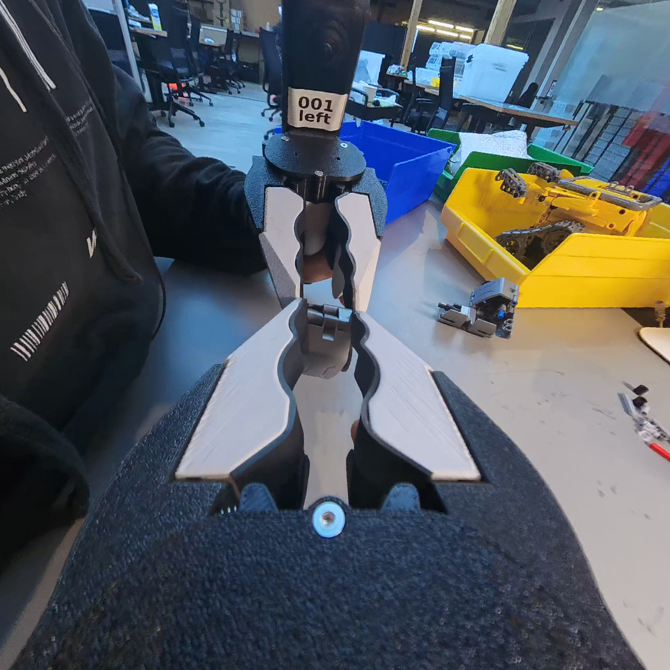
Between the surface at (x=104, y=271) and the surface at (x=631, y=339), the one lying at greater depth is the surface at (x=631, y=339).
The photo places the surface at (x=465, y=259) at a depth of 43.4cm.
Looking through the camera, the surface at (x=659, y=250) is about 30.9cm away.
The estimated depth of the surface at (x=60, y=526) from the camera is 14.6cm.
